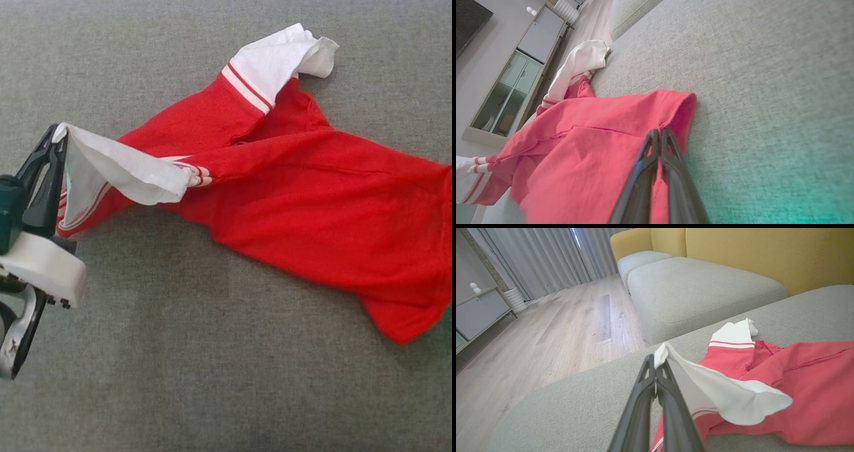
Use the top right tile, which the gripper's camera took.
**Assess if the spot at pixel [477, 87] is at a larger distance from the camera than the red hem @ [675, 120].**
Yes

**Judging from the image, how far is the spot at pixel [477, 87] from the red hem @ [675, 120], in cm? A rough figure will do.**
258 centimetres

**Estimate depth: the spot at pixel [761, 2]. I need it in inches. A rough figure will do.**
5 inches

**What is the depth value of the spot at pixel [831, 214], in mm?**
57 millimetres

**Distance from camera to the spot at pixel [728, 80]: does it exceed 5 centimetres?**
Yes

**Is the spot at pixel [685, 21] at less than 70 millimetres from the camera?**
No

